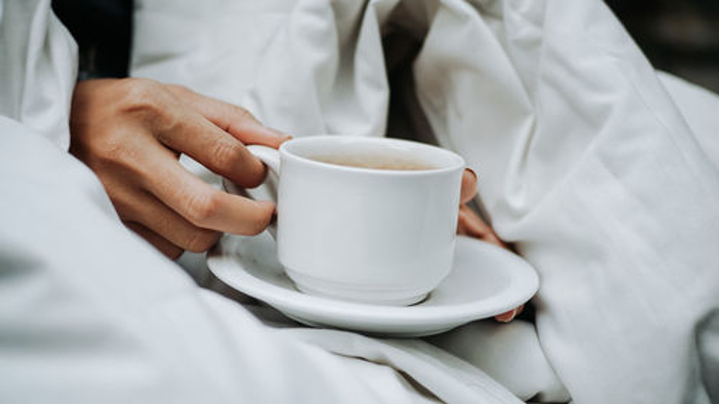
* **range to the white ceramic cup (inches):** 15.1
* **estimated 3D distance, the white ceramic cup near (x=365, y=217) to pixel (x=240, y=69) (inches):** 6.4
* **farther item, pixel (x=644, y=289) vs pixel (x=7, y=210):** pixel (x=644, y=289)
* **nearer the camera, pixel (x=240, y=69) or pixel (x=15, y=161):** pixel (x=15, y=161)
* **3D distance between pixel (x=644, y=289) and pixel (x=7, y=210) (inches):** 10.6
